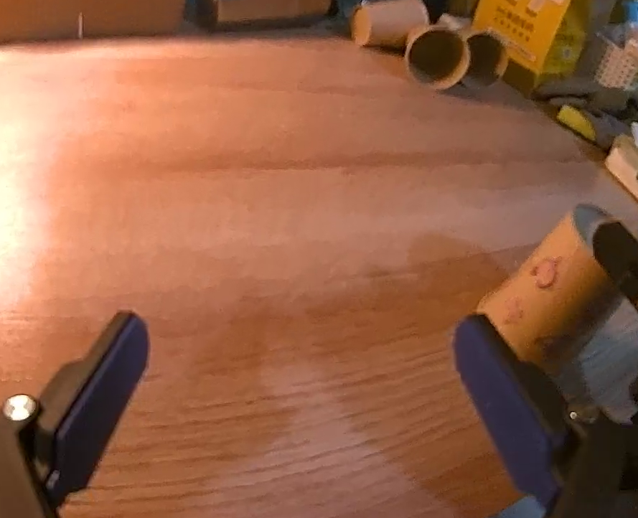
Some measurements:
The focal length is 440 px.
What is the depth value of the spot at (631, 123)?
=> About 446 millimeters
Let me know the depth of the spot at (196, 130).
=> About 302 millimeters
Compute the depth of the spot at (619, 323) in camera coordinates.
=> About 269 millimeters
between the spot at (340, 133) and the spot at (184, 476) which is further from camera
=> The spot at (340, 133)
